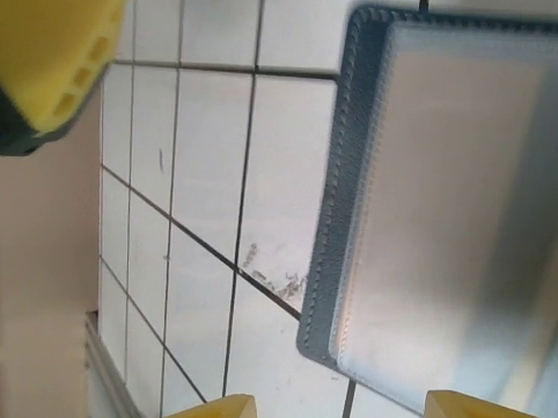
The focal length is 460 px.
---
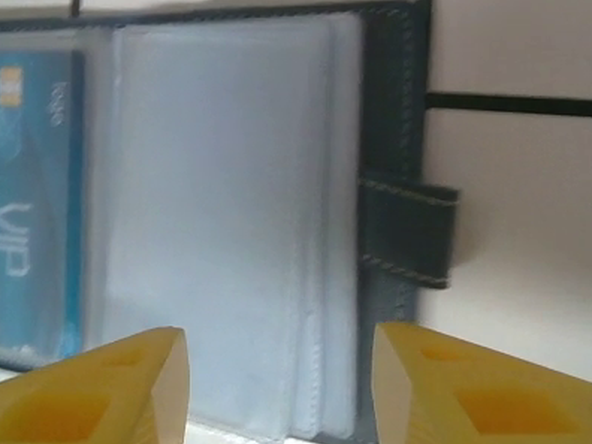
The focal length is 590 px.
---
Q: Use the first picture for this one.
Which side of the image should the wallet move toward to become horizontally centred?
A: left
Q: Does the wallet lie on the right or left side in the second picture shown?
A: left
